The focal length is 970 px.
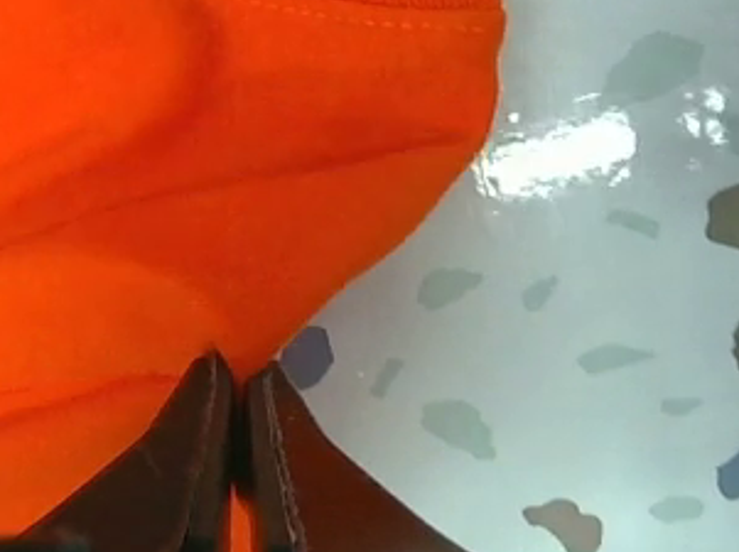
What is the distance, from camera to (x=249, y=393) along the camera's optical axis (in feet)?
0.424

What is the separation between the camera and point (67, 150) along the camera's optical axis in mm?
190

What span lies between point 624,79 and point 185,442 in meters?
0.123

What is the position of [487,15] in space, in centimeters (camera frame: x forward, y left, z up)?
(18.2, -2.1, 4.8)

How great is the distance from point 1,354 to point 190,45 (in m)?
0.080

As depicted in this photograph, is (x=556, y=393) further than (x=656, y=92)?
Yes

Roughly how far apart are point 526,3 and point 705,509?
120 millimetres

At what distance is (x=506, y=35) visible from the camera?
0.618ft

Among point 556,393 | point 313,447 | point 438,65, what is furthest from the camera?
point 556,393

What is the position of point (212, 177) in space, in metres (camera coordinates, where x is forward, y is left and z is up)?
(0.191, 0.032, 0.020)

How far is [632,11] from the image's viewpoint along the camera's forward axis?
0.187 m

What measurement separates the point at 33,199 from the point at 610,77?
117mm

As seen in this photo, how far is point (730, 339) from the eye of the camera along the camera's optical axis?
8.30 inches

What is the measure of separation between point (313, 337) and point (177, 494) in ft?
0.398

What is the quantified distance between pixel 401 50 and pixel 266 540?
120mm

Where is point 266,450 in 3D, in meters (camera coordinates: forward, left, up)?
(0.105, 0.011, -0.019)

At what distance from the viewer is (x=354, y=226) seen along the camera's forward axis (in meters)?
0.193

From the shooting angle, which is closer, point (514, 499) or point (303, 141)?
point (303, 141)

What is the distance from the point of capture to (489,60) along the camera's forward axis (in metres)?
0.184

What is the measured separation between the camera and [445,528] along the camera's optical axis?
229mm

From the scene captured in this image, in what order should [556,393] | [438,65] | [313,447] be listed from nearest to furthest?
[313,447] < [438,65] < [556,393]

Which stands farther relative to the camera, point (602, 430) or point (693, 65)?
point (602, 430)

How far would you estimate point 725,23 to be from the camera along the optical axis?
0.616ft
